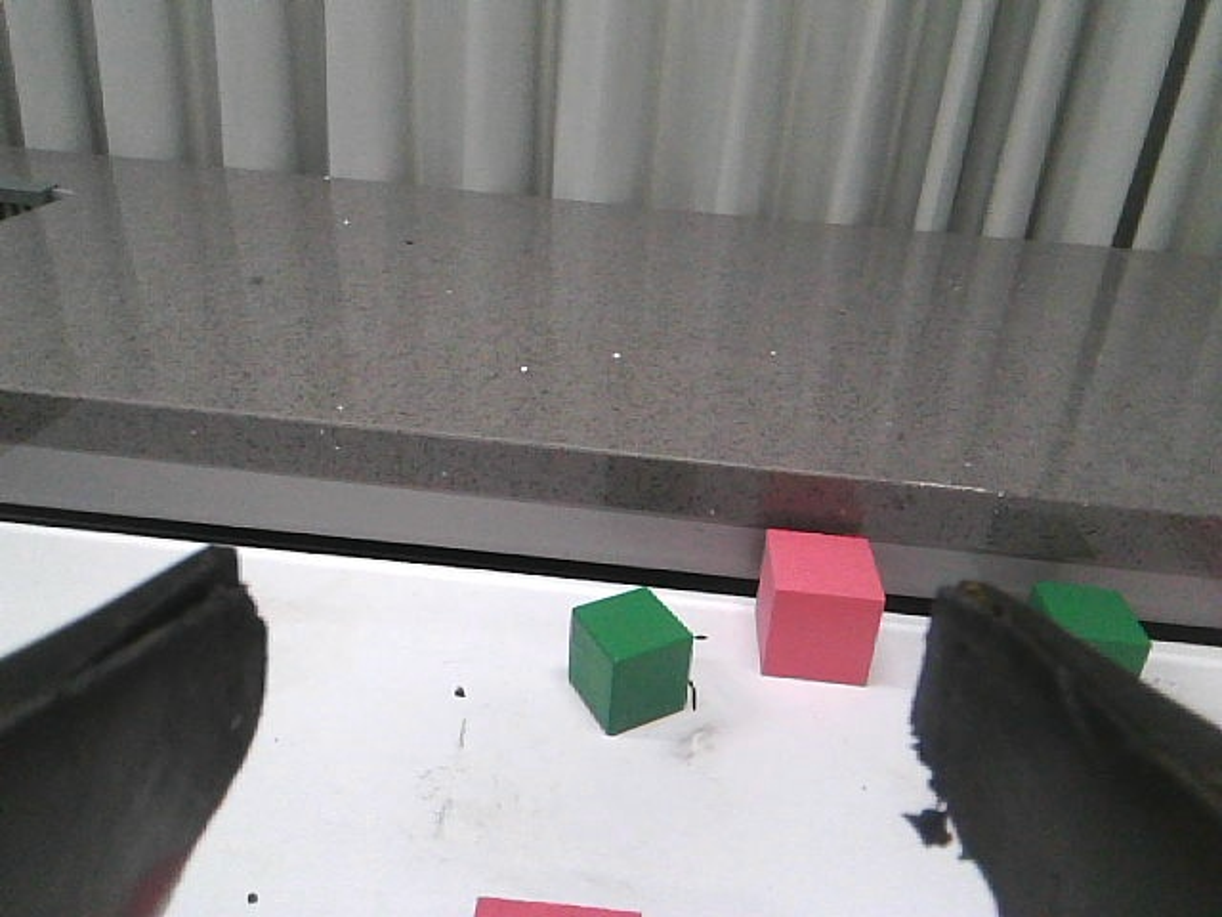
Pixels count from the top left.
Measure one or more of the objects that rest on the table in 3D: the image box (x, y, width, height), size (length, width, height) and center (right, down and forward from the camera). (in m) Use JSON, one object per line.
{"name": "green cube", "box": [569, 588, 124, 148], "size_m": [0.051, 0.046, 0.050], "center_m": [0.008, 0.110, 0.504]}

